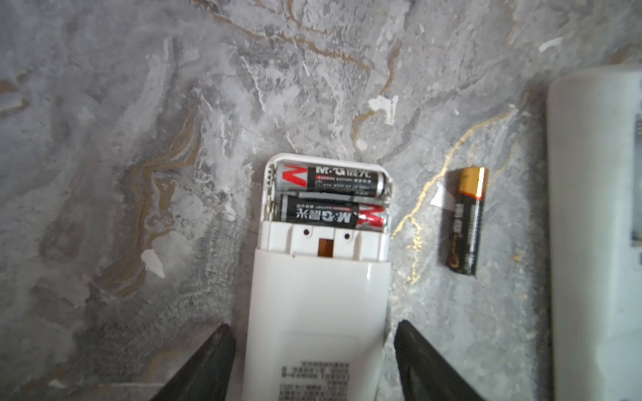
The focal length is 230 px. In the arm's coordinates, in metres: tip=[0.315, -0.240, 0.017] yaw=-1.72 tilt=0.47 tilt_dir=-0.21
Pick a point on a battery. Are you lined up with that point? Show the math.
Battery: pixel (473, 180)
Spot straight below the gripper: (312, 337)
Error right in the picture ≈ 0.070 m
Error up in the picture ≈ 0.061 m
Picture right, in the arm's axes = (cos(yaw), sin(yaw)) = (cos(-1.72), sin(-1.72)) = (-0.149, -0.989)
Picture up, in the arm's axes = (-sin(yaw), cos(yaw)) = (0.989, -0.149)
Move = error right * picture right + error up * picture up = 0.070 * (-0.149, -0.989) + 0.061 * (0.989, -0.149) = (0.050, -0.078) m
New position = tip + move = (0.315, -0.240) + (0.050, -0.078) = (0.365, -0.318) m
Length of the move = sqrt(0.050^2 + (-0.078)^2) = 0.093 m
Lined up (within 0.02 m)? 0.093 >= 0.02, so no
